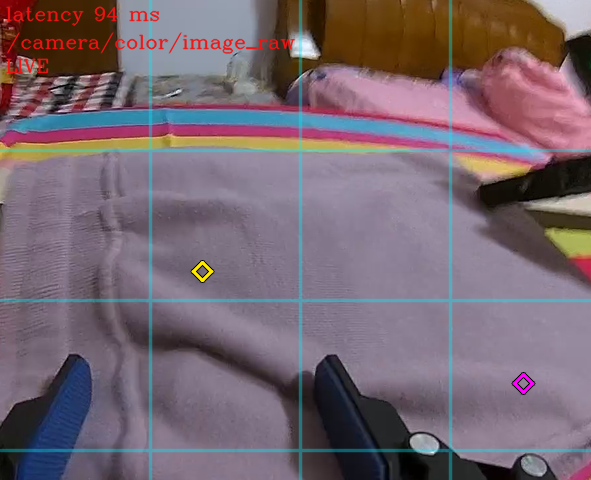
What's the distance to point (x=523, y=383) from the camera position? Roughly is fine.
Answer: 130 millimetres
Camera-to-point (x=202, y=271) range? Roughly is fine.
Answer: 141 millimetres
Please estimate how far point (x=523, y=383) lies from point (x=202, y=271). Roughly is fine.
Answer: 127 millimetres
